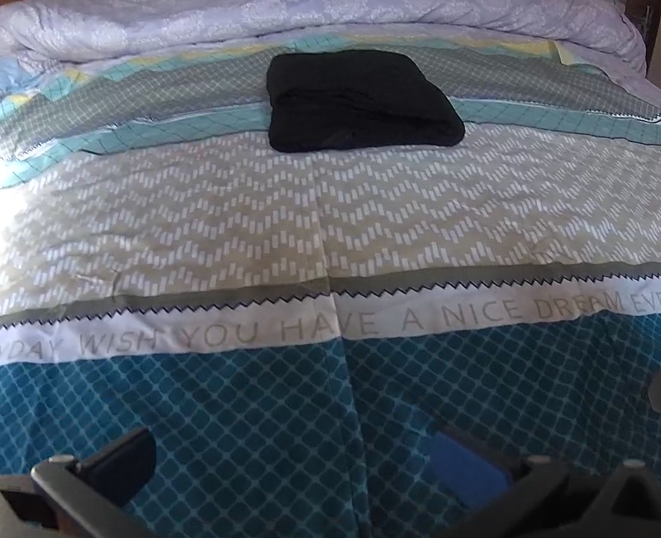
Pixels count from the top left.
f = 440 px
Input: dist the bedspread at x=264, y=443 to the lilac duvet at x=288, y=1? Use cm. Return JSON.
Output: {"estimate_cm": 111.9}
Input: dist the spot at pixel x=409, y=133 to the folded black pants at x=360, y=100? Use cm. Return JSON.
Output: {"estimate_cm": 7.5}
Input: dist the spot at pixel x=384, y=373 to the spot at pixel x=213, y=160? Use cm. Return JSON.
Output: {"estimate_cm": 35.2}
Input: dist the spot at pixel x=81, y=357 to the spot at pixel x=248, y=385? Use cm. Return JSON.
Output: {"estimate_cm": 14.5}
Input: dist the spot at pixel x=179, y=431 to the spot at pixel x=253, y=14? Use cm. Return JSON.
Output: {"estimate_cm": 107.0}
